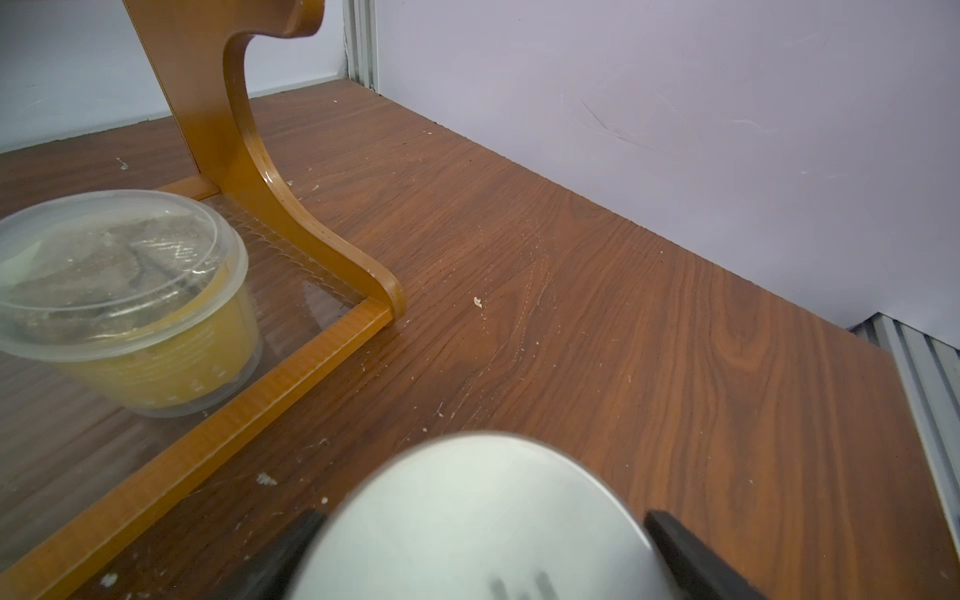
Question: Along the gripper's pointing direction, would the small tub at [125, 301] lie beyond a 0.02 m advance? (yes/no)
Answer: Yes

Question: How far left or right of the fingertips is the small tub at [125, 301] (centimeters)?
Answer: left: 12.3

